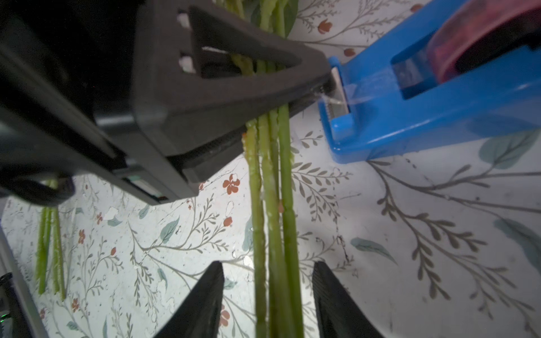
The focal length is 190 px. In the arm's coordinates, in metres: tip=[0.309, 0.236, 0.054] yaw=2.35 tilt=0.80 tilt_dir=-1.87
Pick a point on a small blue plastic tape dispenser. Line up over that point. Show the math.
Small blue plastic tape dispenser: at (444, 83)
Spot straight below the gripper: (295, 256)
Offset right in the picture ≈ 0.082 m
Offset up in the picture ≈ 0.078 m
Picture right, in the arm's axes = (cos(yaw), sin(yaw)) = (cos(2.35), sin(2.35)) = (-0.703, 0.711)
Picture up, in the arm's axes = (-sin(yaw), cos(yaw)) = (-0.711, -0.703)
Move = offset right · picture right + offset up · picture up = 0.082 · (-0.703, 0.711) + 0.078 · (-0.711, -0.703) = (-0.113, 0.003) m
Target = tip + move = (0.309, 0.236) + (-0.113, 0.003) = (0.196, 0.239) m
Distance to move = √((-0.113)² + 0.003²) = 0.113 m
Lined up to begin with (within 0.02 m)? 0.113 ≥ 0.02, so no
